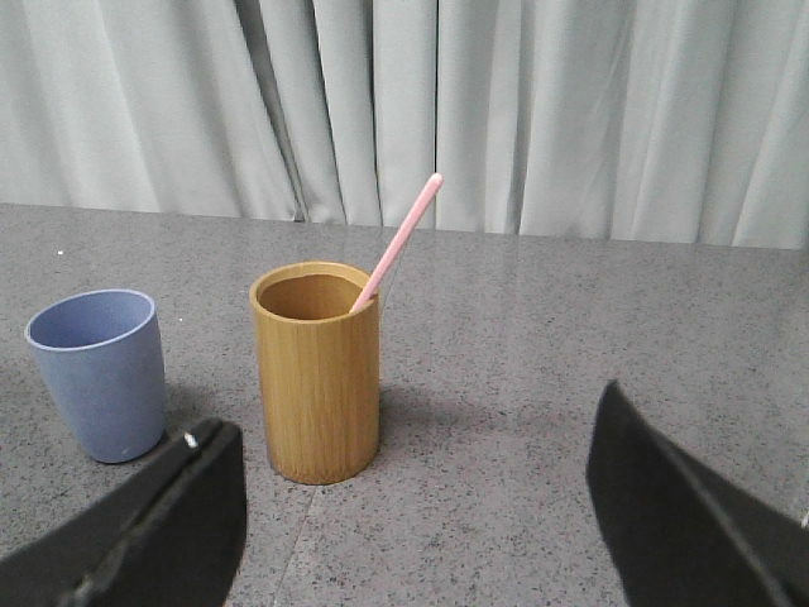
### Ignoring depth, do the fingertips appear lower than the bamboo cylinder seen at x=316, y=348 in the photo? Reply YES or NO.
YES

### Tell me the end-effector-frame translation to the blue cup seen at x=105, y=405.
19.7cm to the left; 14.3cm down; 25.6cm forward

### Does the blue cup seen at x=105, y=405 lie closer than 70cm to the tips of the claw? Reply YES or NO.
YES

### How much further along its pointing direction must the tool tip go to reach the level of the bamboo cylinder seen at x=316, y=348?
23.5cm

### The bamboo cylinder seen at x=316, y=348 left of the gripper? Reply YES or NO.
YES

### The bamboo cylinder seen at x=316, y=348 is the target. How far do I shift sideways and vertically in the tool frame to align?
5.4cm to the left; 9.2cm down

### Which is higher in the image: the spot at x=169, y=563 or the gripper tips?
the gripper tips

